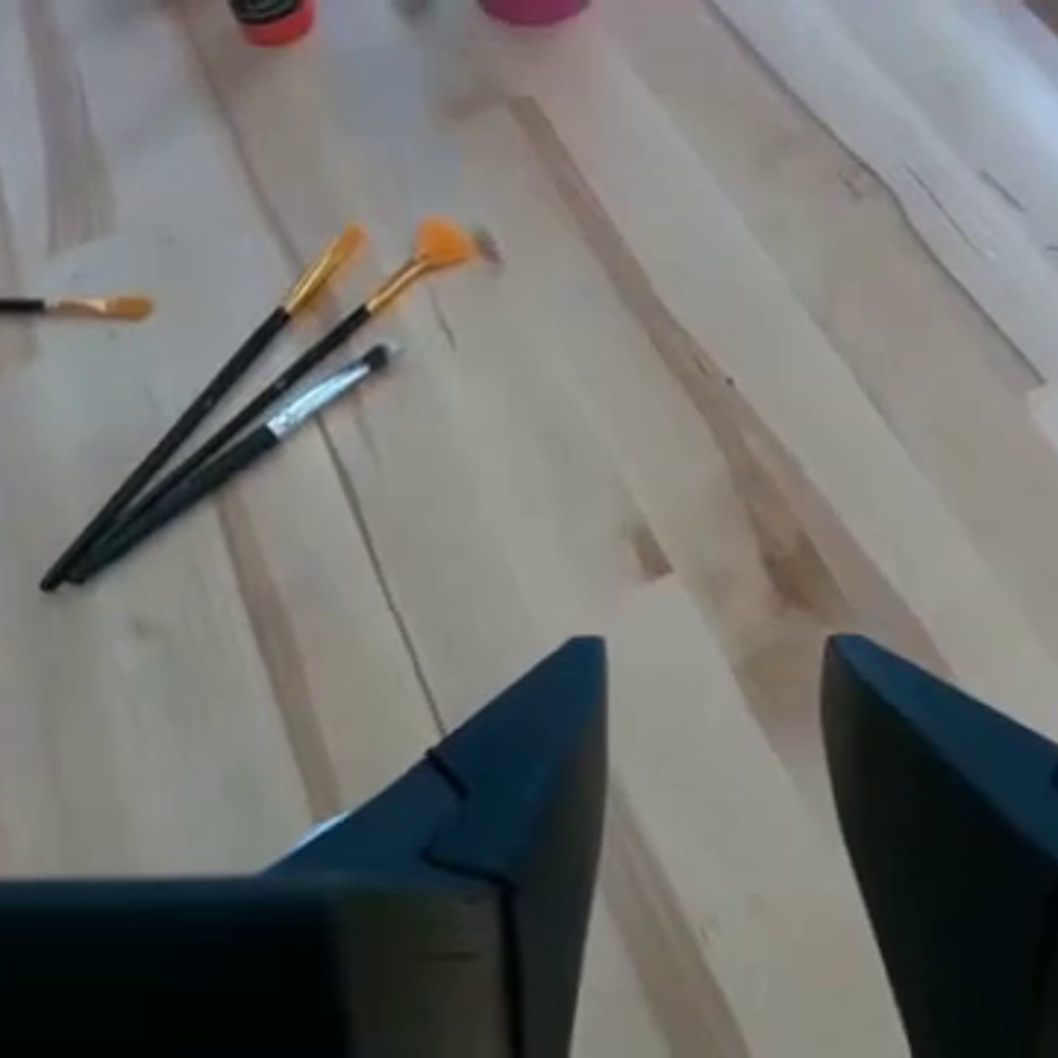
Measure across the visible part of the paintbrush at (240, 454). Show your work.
Actual size: about 13.5 cm
Edges: (69, 580), (392, 345)
Apparent size = sqrt((392 - 69)^2 + (580 - 345)^2) = 399 px
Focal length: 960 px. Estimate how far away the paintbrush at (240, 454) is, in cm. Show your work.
Distance from the camera = focal length * actual size / apparent size = 960 * 13.5 / 399 = 32.5 cm
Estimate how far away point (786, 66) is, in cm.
39.9
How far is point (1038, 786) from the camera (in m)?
0.071
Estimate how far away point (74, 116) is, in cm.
42.0
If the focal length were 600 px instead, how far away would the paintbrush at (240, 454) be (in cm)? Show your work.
Distance from the camera = focal length * actual size / apparent size = 600 * 13.5 / 399 = 20.3 cm
